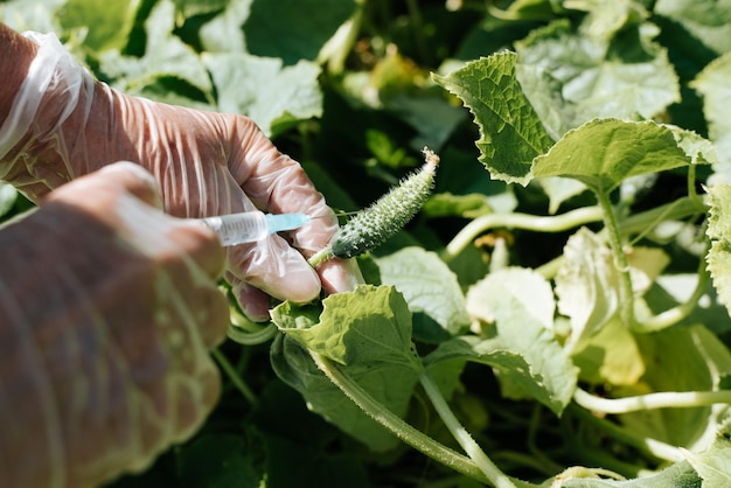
Question: Could you work out the distance between the small cucumber at (383, 215) and pixel (164, 264) (centimetres)? Just the number.
Answer: 14.3

Question: What distance is the green leaf at (593, 77) from the camera at (centimetres)? Just the number.
Answer: 74.1

Question: Order the small cucumber and pixel (127, 176) by distance to the camera: which is closest?
Answer: pixel (127, 176)

Question: how far is pixel (552, 99) from the plant stem at (396, 420) in real life
In centimetres, please. Just the number.
Answer: 19.8

Question: Tell me the distance between the camera and the plant stem at (396, 420). In centimetres, please. Just the number.
Answer: 56.0

Question: Of pixel (552, 99) and pixel (164, 264), which lies nearer to the camera?
Answer: pixel (164, 264)

Question: Please report the distance between the lens and the syringe at (252, 225). In centimetres, please. Just the number.
Answer: 57.0

Question: Estimate the real-world distance between the syringe at (252, 225) and the green leaf at (593, 77). In centimetres, please. Just the number.
Answer: 26.8

